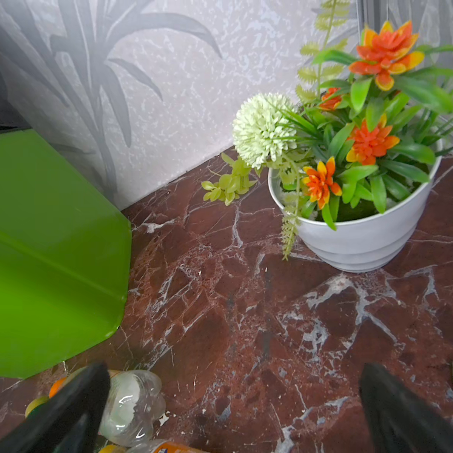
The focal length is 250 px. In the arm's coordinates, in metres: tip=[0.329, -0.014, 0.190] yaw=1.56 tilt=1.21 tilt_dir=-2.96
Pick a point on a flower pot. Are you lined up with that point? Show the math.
Flower pot: at (367, 241)
Going straight down, the gripper lands at: (325, 419)
Offset right in the image: about 0.072 m
Offset up in the image: about 0.095 m
Image right, in the arm's axes = (cos(yaw), sin(yaw)) = (cos(1.56), sin(1.56)) = (0.011, 1.000)
Image up, in the arm's axes = (-sin(yaw), cos(yaw)) = (-1.000, 0.011)
Move = offset right * image right + offset up * image up = 0.072 * (0.011, 1.000) + 0.095 * (-1.000, 0.011) = (-0.094, 0.073) m
New position = tip + move = (0.329, -0.014) + (-0.094, 0.073) = (0.235, 0.059) m
Distance to move = sqrt((-0.094)^2 + 0.073^2) = 0.119 m
Lined up (within 0.02 m)? 0.119 >= 0.02, so no
